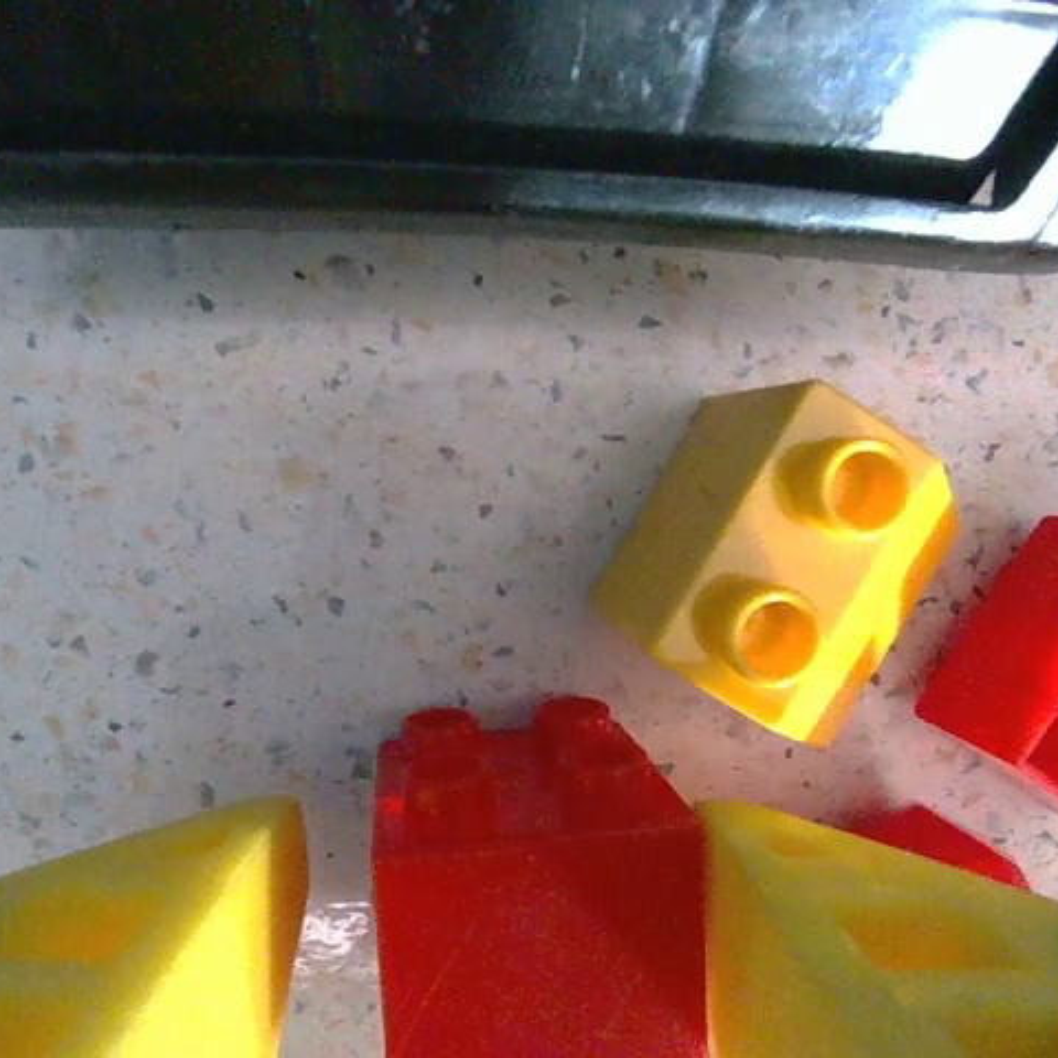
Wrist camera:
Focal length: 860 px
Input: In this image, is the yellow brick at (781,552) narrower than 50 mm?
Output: Yep
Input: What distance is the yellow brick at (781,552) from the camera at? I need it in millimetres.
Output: 82 mm
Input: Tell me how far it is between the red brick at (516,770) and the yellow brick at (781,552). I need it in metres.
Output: 0.038 m
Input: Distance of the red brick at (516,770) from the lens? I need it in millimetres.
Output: 97 mm
